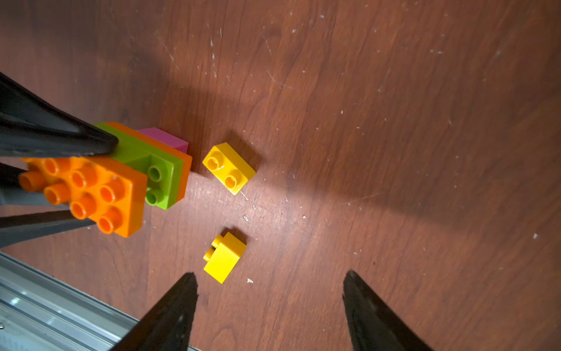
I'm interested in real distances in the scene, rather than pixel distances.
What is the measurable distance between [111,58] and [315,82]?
0.511ft

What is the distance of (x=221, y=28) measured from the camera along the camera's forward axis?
0.128m

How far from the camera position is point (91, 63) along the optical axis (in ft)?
0.514

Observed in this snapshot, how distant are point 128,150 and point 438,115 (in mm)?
178

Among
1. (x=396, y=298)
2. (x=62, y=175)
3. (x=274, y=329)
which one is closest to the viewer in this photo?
(x=62, y=175)

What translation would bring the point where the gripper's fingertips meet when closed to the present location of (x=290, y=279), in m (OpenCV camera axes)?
(0.015, 0.031, 0.066)

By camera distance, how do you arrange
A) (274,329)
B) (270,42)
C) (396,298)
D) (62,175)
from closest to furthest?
(62,175)
(270,42)
(396,298)
(274,329)

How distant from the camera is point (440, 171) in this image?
4.72 inches

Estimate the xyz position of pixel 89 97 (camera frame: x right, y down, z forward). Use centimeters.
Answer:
(-15.1, -5.8, 16.4)

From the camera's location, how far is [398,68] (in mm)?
113

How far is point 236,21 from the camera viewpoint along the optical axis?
125 millimetres

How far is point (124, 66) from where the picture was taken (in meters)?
0.150

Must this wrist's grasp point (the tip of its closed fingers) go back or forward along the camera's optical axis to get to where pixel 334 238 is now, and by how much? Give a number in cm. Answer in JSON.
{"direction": "forward", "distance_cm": 4.9}

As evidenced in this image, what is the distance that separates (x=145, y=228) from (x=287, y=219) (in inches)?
5.29

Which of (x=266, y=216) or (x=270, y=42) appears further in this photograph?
(x=266, y=216)

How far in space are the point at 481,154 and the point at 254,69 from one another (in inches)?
5.66

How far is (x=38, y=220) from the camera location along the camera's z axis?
10.9cm

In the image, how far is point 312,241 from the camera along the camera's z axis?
5.87 inches

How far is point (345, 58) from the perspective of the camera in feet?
0.384

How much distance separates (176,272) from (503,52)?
27.1cm

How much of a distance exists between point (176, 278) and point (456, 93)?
25.0cm

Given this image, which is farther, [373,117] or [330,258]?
[330,258]

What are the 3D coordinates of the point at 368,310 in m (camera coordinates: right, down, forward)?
(0.035, 0.047, 0.071)

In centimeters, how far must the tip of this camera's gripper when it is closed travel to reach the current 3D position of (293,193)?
6.2

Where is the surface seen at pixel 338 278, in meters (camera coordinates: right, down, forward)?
(0.052, 0.076, 0.151)

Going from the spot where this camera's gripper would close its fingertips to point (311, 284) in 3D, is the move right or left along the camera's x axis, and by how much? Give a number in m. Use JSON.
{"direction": "right", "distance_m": 0.032}

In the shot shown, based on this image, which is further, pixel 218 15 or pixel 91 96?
pixel 91 96
